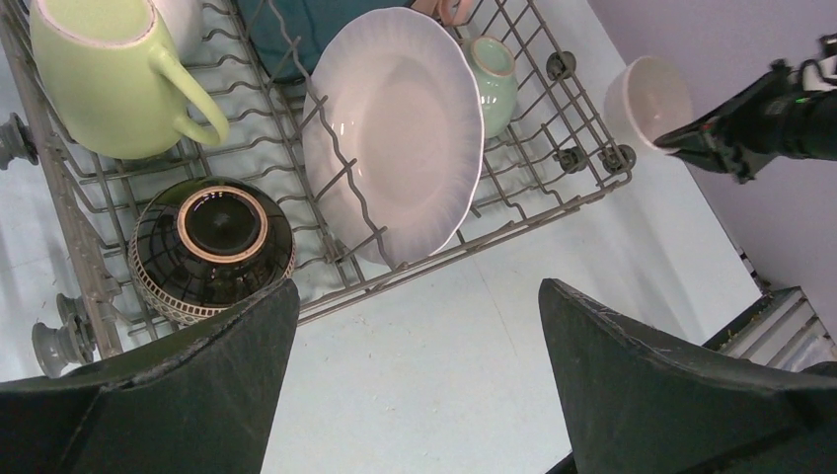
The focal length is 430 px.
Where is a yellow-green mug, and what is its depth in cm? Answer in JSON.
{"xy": [120, 86], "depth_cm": 25.3}
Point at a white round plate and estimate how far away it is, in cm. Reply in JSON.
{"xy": [393, 76], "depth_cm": 31.0}
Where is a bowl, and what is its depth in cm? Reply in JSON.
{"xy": [210, 246], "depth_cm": 25.9}
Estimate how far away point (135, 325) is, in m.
0.29
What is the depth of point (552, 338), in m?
0.13
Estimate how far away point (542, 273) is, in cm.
45.3
